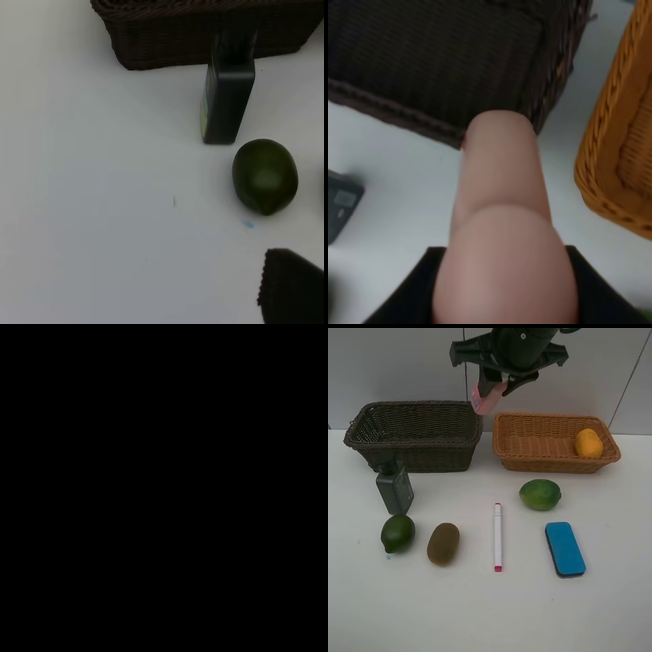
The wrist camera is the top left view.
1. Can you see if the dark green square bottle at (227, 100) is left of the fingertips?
no
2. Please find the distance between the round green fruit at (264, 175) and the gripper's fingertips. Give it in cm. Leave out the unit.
28
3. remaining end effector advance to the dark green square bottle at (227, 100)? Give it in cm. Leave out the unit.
28
